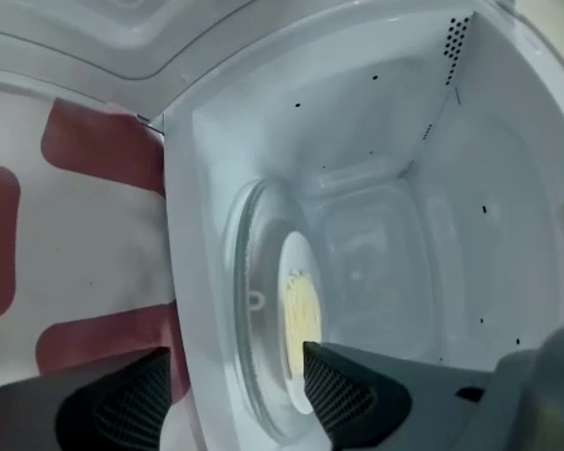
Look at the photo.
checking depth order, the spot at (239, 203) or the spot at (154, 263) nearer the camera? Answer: The spot at (154, 263) is nearer the lens.
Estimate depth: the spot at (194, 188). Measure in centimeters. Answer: 8.9 centimeters.
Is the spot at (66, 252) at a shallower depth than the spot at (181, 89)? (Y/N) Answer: Y.
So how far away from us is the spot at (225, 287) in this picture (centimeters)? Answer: About 8.8 centimeters.
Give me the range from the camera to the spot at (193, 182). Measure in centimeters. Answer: Estimated at 9.0 centimeters.
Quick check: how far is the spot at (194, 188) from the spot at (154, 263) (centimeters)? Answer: Straight line: 5.2 centimeters.
